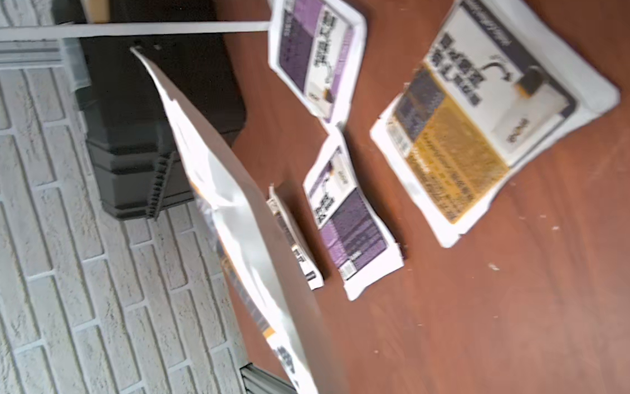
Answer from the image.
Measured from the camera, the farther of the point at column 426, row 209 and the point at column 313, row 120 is the point at column 313, row 120.
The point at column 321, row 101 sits 0.327 meters from the camera.
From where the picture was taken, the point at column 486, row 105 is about 0.195 meters away.
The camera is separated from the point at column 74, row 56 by 0.430 meters.
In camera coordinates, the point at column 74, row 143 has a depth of 0.827 meters.
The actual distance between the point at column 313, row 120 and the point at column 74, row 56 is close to 0.278 meters.
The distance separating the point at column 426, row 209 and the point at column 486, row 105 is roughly 0.076 meters.
